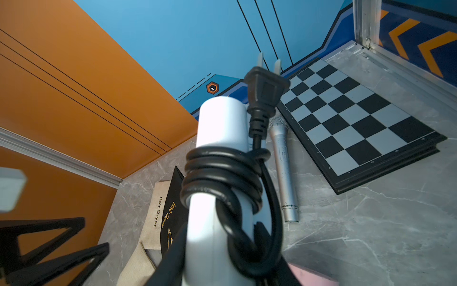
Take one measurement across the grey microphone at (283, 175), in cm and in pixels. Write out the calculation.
Physical span ~ 22.8 cm
Edge pixels: (276, 116), (290, 222)
Span in the image = sqrt((290 - 276)**2 + (222 - 116)**2) = 107 px
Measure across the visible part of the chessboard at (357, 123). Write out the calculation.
Physical span ~ 18.3 cm
Edge pixels: (324, 176), (376, 94)
Span in the image = sqrt((376 - 324)**2 + (176 - 94)**2) = 97 px
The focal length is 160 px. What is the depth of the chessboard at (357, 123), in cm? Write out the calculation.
Distance = focal length * physical span / span in the image = 160 * 18.3 / 97 = 30.2 cm
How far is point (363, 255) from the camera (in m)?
0.243
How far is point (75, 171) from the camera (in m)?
0.760
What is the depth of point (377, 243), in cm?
24.1
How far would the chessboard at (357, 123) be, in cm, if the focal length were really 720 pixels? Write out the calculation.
Distance = focal length * physical span / span in the image = 720 * 18.3 / 97 = 135.8 cm
